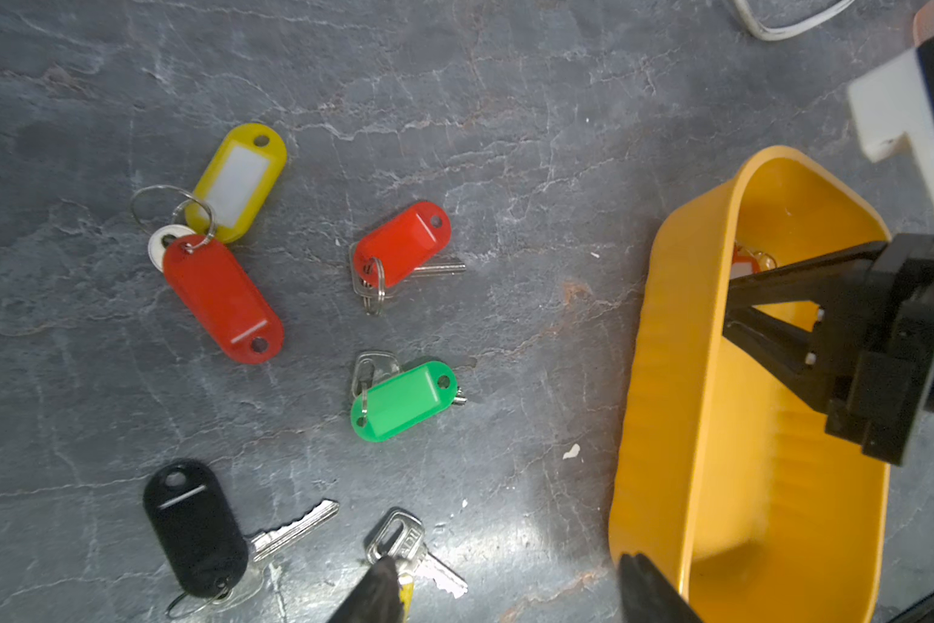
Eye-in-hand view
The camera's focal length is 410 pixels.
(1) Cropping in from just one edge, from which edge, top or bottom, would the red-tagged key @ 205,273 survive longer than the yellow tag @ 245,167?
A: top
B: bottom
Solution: A
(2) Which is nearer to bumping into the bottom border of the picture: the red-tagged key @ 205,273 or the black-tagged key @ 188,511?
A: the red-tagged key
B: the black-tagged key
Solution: B
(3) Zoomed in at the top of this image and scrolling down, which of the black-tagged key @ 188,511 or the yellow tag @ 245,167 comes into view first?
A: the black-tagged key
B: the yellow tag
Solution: B
